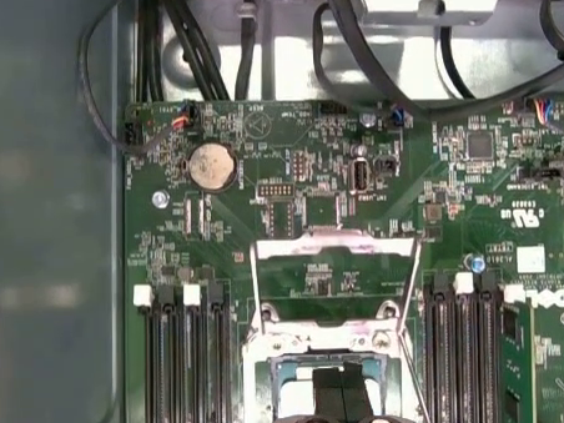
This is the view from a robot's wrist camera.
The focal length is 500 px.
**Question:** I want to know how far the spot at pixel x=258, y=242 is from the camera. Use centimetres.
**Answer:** 22.3 cm

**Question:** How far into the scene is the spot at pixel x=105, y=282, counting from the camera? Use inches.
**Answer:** 8.4 in

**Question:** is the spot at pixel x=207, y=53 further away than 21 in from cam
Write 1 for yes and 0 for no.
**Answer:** 0

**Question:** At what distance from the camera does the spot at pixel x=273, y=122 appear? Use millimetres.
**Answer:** 225 mm

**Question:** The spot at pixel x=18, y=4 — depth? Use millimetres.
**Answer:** 146 mm

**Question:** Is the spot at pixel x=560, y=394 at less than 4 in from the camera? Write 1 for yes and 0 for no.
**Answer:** 0

